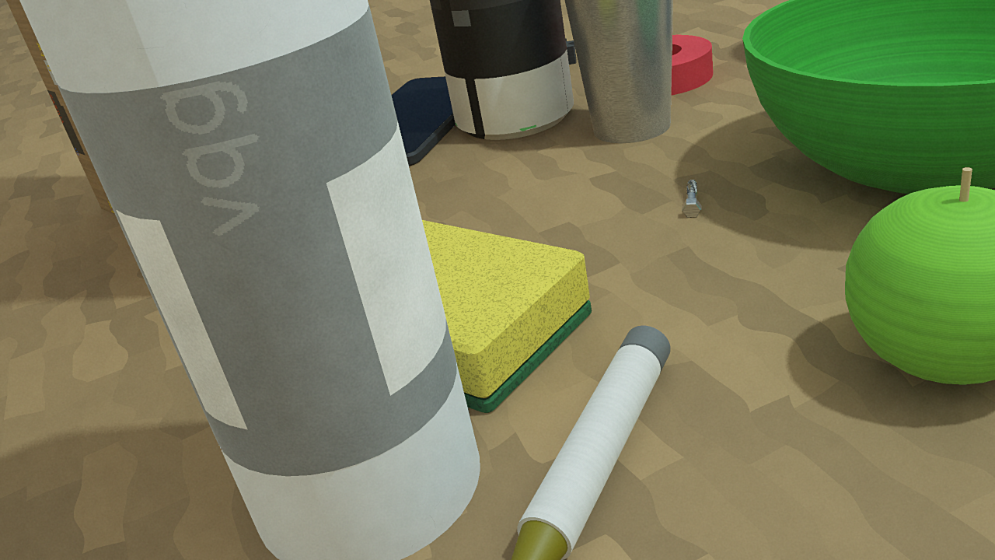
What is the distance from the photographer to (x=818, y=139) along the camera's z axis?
36.2 cm

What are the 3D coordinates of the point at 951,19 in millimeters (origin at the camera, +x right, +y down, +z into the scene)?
(235, -135, 441)

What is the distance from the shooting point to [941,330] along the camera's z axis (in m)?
0.25

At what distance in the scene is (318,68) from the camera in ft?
0.62

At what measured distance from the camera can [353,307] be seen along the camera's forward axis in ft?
0.70

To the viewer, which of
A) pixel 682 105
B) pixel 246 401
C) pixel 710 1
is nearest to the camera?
pixel 246 401

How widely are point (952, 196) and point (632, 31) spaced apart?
23.0 cm

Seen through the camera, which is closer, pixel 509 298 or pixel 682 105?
pixel 509 298

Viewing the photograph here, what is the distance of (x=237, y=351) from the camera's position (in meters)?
0.21

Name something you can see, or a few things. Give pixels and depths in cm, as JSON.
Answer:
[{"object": "bolt", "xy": [691, 201], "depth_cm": 39.9}]

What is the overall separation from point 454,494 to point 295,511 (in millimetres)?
48

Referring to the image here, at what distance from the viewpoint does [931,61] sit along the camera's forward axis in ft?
1.47

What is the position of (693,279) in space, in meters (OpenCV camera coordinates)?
(0.082, 0.000, 0.356)

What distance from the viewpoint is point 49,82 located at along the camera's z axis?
1.634 ft

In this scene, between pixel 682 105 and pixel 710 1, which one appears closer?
pixel 682 105

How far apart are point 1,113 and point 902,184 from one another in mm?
802

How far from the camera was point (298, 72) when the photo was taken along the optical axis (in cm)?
18.5

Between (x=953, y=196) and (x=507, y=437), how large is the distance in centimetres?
16.0
